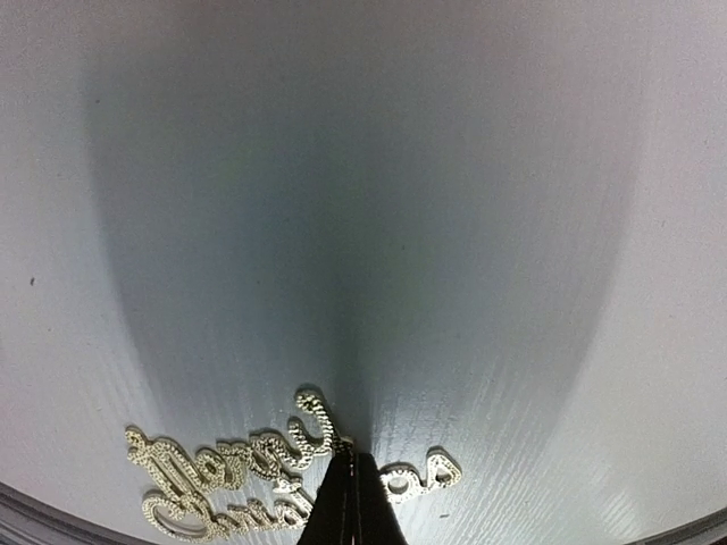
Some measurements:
how far is the gold lettering ornament at (285, 471) from the spot at (306, 249) in real life

It's about 66 mm.

is the camera less than 120 mm away from the spot at (410, 365)
Return a boolean.

true

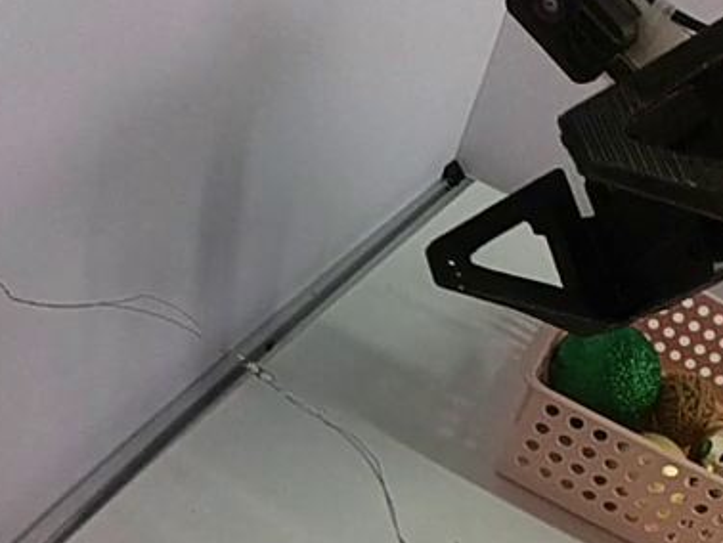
how far is the green glitter ball at (609, 373) from the spot at (704, 67) in real life

It's about 269 mm.

is the camera less than 770 mm away from the green glitter ball at (609, 373)
Return a boolean.

true

